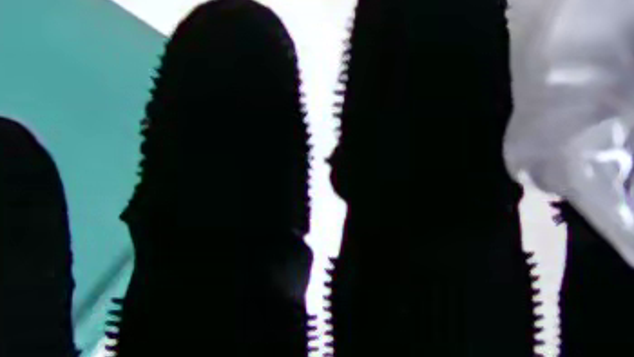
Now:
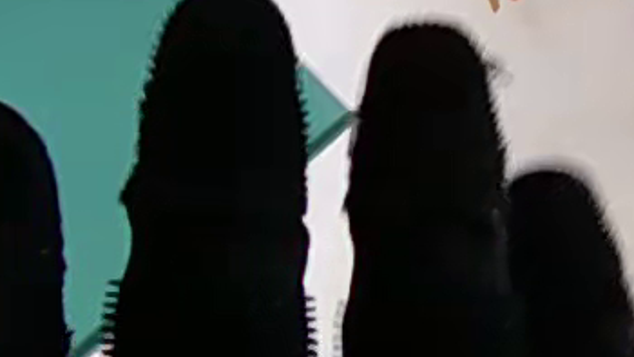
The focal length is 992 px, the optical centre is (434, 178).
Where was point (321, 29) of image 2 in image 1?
hidden
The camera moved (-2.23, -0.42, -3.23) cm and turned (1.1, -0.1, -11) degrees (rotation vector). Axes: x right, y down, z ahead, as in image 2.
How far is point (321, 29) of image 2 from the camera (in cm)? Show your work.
In image 1: hidden, so can't triangulate
Depth by eye ≈ 74.6 cm
